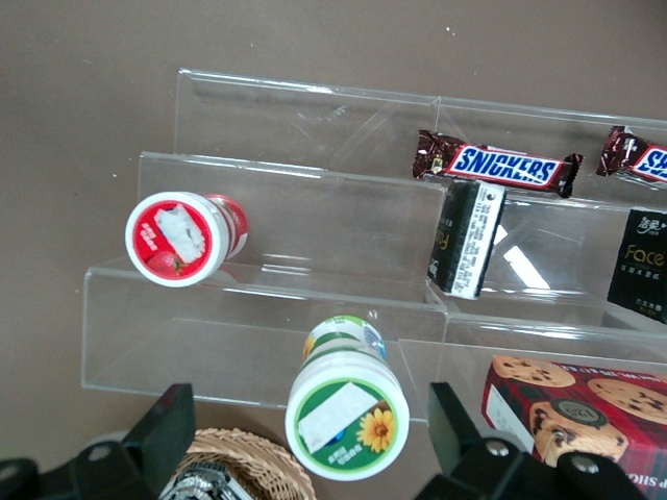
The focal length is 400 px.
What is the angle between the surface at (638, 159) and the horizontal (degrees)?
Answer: 8
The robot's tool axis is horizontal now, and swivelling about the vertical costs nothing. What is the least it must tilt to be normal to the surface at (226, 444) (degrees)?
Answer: 13
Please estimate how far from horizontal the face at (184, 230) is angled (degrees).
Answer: 2
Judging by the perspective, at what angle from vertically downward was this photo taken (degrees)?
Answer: 7
